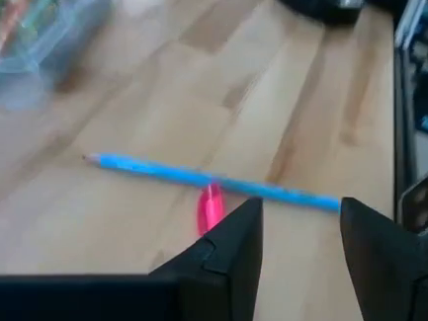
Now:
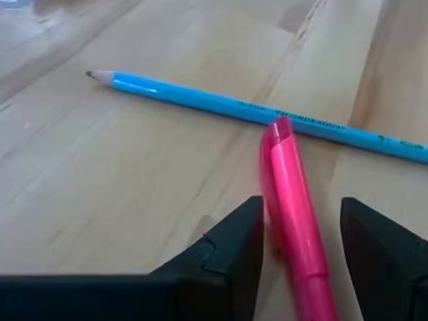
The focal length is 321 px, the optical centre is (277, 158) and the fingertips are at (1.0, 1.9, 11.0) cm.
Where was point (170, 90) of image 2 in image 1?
[138, 165]
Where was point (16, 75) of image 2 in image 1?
[32, 160]
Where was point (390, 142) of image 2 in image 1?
[293, 195]
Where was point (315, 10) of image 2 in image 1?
[249, 91]
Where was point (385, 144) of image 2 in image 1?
[289, 196]
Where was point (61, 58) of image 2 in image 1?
[62, 145]
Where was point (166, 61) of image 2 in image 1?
[136, 141]
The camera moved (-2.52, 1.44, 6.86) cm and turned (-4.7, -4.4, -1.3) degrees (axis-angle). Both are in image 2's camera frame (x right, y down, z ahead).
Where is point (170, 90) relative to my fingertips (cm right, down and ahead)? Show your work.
Same point in image 1: (138, 165)
Lens distortion: small
With the camera's turn undone = (138, 165) rotated by (4.7, 4.4, 1.3) degrees = (166, 136)
Parallax in y = 136 - 90 = 46 px
Pixels from centre = 136 - 158 = -22 px
Depth = (focal length * move down - pixels from centre * move ahead) / parallax = (321 * 1.44 - (-22) * 6.86) / 46 = (462.24 - (-150.92)) / 46 = 613.16 / 46 = 13.3 cm
Right of the camera = (x - centre x) * depth / focal length = (170 - 277) * 13.3 / 321 = -4.4 cm
Down from the camera = (y - centre y) * depth / focal length = (90 - 158) * 13.3 / 321 = -2.8 cm
From the fingertips = (right, down, depth) - fingertips = (-4.4, -2.8, 13.3) - (1.0, 1.9, 11.0) = (-5.4, -4.7, 2.3) cm
Between the fingers? no
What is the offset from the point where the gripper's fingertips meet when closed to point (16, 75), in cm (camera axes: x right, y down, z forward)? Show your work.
Same point in image 1: (32, 160)
Lens distortion: small
With the camera's turn undone = (32, 160) rotated by (4.7, 4.4, 1.3) degrees = (68, 129)
Parallax in y = 129 - 75 = 54 px
Pixels from centre = 129 - 158 = -29 px
Depth = (focal length * move down - pixels from centre * move ahead) / parallax = (321 * 1.44 - (-29) * 6.86) / 54 = (462.24 - (-198.94)) / 54 = 661.18 / 54 = 12.2 cm
Right of the camera: about -10.1 cm
Down from the camera: about -3.2 cm
From the fingertips = (right, down, depth) - fingertips = (-10.1, -3.2, 12.2) - (1.0, 1.9, 11.0) = (-11.1, -5.1, 1.2) cm
Between the fingers? no
